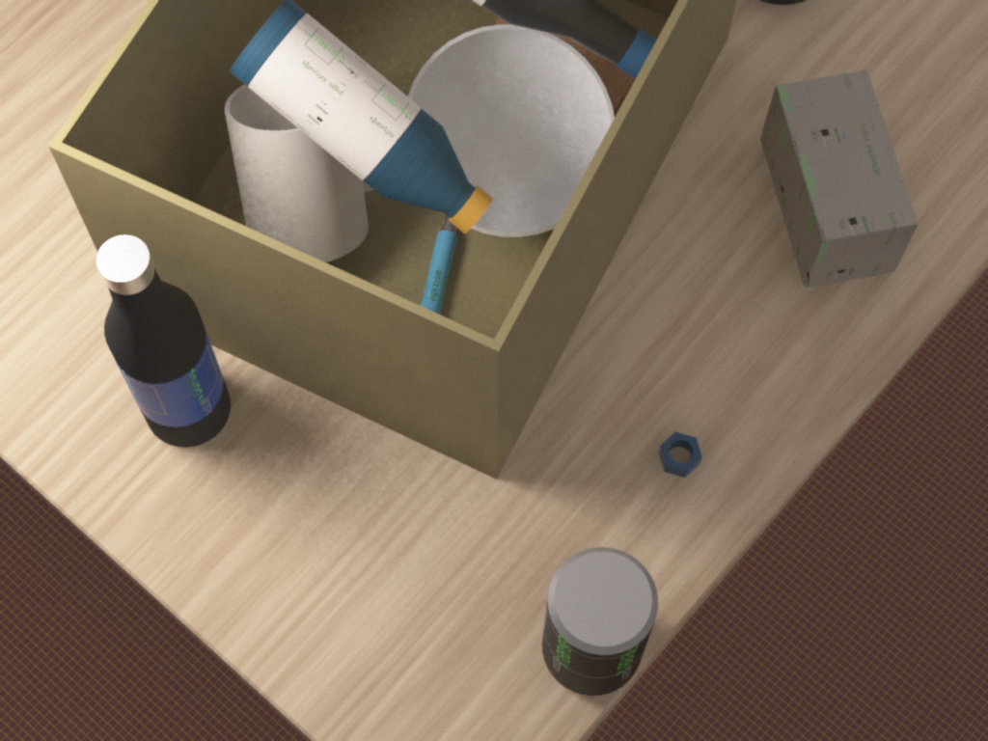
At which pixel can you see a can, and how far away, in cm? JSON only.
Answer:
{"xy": [598, 620], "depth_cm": 101.1}

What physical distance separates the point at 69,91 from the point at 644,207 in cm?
44.2

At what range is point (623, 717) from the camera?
1.963 m

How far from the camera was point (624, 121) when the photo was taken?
103.6 centimetres

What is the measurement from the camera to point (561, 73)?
121.3 centimetres

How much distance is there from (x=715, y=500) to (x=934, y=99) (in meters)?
0.367

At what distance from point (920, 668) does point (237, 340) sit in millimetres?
1116

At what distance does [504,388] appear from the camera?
1.042 metres

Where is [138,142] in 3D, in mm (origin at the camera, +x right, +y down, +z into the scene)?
(-233, -150, 1124)

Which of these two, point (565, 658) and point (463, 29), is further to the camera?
point (463, 29)

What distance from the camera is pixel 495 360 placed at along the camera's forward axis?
98.5cm

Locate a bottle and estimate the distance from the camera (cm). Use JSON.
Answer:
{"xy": [357, 116], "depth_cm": 107.6}

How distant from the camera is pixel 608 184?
3.545ft

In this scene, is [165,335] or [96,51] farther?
[96,51]

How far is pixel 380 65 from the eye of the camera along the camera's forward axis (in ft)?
4.265

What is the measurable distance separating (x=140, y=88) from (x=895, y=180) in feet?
1.682

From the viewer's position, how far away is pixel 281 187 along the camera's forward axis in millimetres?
1149

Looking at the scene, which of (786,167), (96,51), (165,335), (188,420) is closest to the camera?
(165,335)

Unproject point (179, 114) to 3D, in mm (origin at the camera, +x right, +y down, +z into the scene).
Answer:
(-214, -175, 1166)
